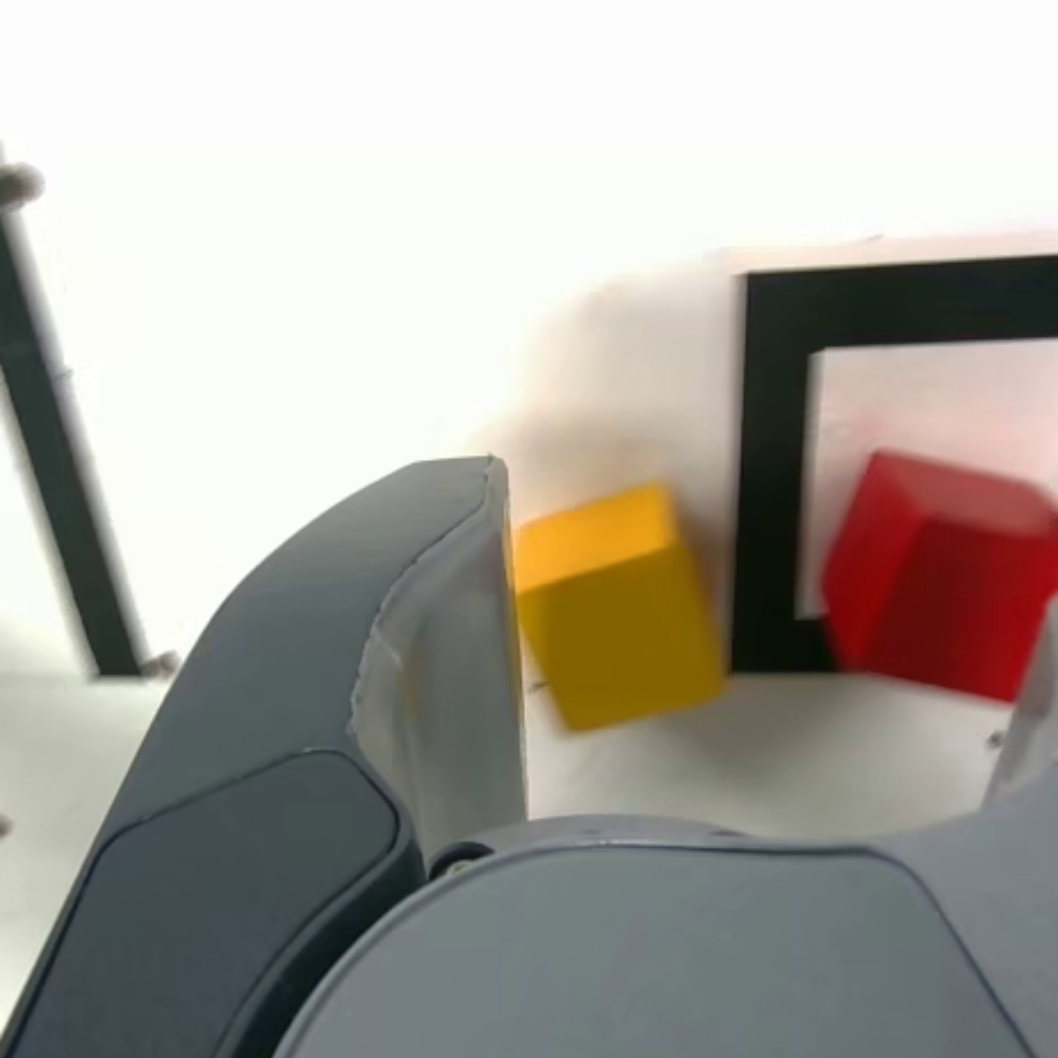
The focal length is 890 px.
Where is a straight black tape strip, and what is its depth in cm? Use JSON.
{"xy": [35, 411], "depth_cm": 23.6}
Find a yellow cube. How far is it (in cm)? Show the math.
Pixel: (616, 607)
Edges: (582, 505), (649, 716)
Apparent span = √((649 − 582)² + (716 − 505)²) = 221 px
True span ≈ 5.3 cm
Depth = focal length × true span / apparent span = 890 × 5.3 / 221 = 21.3 cm
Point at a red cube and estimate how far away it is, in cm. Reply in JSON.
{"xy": [947, 573], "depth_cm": 18.0}
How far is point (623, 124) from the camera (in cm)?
18.9
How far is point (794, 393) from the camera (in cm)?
20.9
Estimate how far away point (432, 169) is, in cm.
19.8
